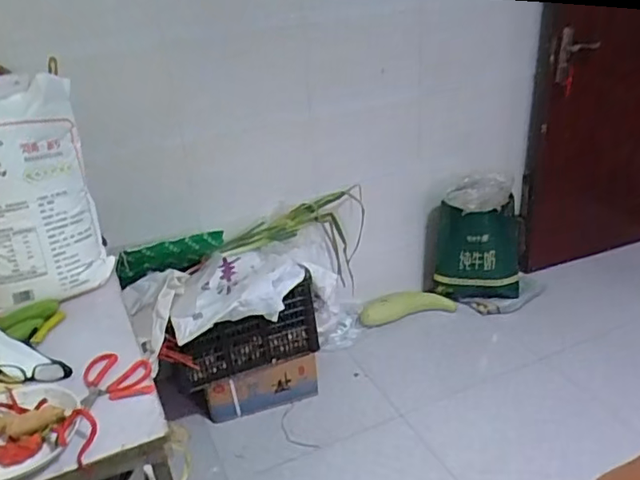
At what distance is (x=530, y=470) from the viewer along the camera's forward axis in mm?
1706

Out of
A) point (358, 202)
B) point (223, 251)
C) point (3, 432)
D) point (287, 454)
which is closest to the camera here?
point (3, 432)

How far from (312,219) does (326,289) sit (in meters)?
0.30

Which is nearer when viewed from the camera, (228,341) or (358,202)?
(228,341)

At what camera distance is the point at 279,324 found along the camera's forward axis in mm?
1870

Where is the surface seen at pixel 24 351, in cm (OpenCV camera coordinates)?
(-56.4, 21.3, 105.4)

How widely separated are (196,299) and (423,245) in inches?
40.18

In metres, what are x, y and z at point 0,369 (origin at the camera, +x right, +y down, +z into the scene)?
(-0.583, 0.237, 1.005)

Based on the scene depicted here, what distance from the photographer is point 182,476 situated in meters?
1.44

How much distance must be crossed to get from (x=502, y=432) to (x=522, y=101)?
1.16m

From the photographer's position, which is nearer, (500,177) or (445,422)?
(445,422)

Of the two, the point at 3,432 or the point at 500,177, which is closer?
the point at 3,432

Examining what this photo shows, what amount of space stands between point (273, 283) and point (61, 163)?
702mm

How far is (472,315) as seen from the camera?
7.564 feet

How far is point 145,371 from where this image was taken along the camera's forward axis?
0.99 m

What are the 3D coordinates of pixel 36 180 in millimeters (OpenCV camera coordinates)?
(-587, -121, 1158)

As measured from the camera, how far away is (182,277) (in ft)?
5.86

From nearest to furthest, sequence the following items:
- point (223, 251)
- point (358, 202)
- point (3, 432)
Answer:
point (3, 432), point (223, 251), point (358, 202)

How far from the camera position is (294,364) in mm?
1948

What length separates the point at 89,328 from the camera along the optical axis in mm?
1170

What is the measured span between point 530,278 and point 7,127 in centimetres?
207.4

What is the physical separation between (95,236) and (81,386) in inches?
18.87

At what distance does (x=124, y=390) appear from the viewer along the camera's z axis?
948mm
